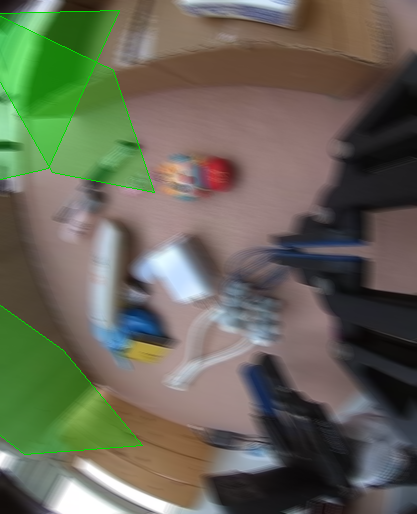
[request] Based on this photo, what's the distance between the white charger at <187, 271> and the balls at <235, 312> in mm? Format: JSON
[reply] {"estimate_mm": 46}
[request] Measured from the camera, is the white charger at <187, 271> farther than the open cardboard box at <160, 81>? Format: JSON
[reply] {"estimate": true}
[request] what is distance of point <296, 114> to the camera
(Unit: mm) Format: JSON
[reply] {"estimate_mm": 103}
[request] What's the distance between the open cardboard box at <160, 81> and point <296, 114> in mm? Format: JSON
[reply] {"estimate_mm": 90}
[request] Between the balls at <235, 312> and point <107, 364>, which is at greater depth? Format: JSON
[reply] {"estimate": "point <107, 364>"}
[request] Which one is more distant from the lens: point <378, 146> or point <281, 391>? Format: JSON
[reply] {"estimate": "point <281, 391>"}
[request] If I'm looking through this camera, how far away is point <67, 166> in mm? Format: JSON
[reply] {"estimate_mm": 177}
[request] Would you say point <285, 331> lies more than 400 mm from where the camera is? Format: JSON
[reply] {"estimate": false}
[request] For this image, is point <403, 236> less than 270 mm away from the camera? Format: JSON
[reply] {"estimate": true}
